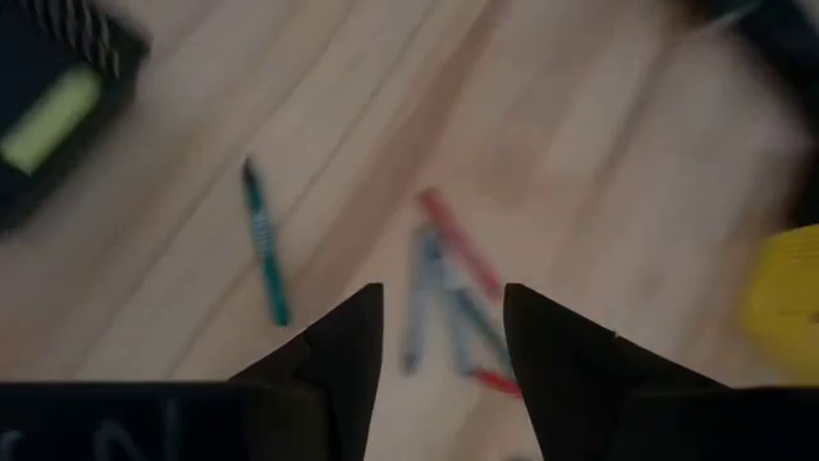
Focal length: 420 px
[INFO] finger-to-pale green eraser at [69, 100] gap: 19.0cm.
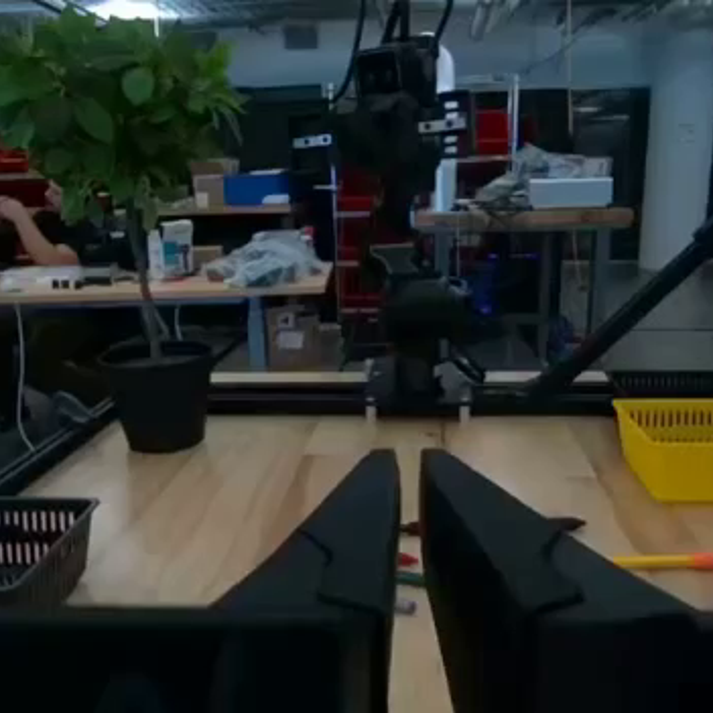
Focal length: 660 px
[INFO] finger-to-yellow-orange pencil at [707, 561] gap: 42.5cm.
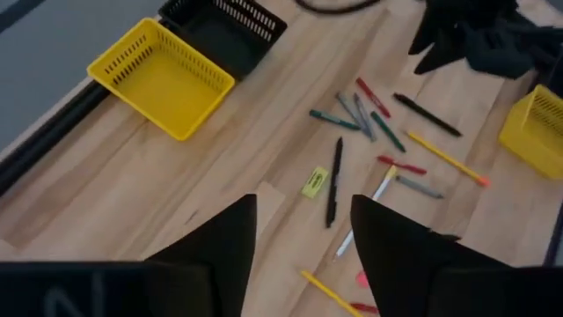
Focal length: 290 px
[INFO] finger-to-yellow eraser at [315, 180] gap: 32.6cm.
